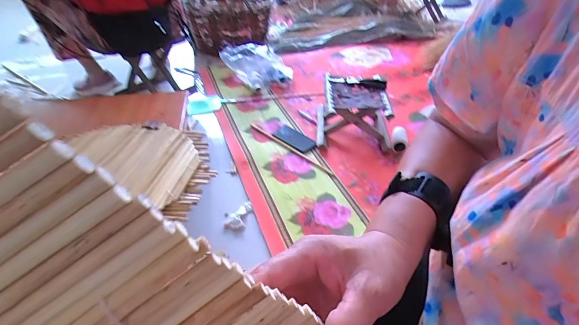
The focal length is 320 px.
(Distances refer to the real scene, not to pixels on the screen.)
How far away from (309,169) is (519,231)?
2.649 feet

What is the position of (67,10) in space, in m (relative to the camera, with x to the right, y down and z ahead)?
(-0.724, -0.496, 1.031)

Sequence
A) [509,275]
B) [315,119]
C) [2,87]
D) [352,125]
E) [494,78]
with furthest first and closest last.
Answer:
[2,87]
[315,119]
[352,125]
[494,78]
[509,275]

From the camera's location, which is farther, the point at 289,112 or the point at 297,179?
the point at 289,112

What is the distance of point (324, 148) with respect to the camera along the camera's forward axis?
1103 mm

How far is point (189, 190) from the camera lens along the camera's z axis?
24.88 inches

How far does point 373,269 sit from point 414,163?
164mm

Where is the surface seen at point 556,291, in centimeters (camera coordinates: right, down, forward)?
(15.6, 7.5, 18.5)

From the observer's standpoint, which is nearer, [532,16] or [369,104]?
[532,16]

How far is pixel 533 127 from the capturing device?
8.73 inches

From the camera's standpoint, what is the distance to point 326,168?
1.005m

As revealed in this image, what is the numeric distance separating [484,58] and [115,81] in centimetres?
139.5

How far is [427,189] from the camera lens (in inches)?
11.54

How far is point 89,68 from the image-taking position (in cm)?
126.4

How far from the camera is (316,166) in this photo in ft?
3.315

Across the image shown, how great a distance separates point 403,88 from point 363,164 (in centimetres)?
59.3

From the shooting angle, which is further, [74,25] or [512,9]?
[74,25]

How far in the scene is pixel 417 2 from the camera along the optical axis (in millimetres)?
2297

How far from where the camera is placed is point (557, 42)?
0.653 feet

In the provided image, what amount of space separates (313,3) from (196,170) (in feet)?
5.425

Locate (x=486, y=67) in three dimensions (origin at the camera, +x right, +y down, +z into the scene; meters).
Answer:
(0.157, -0.076, 0.252)

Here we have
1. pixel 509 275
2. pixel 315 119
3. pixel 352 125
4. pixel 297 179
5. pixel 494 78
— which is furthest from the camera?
pixel 315 119

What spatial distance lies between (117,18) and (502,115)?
114.0cm
